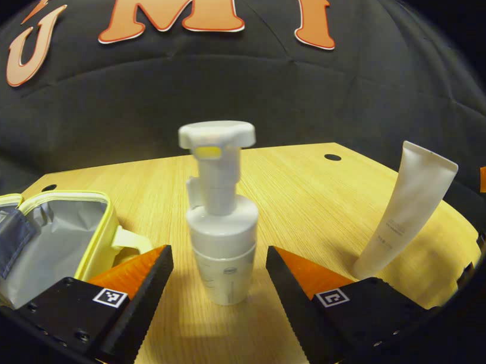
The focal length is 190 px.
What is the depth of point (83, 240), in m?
0.237
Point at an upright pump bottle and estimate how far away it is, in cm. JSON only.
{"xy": [222, 235], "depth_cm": 9.8}
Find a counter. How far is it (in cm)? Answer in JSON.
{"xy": [302, 200], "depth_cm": 32.8}
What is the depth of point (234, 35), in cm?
35.4
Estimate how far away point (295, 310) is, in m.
0.070
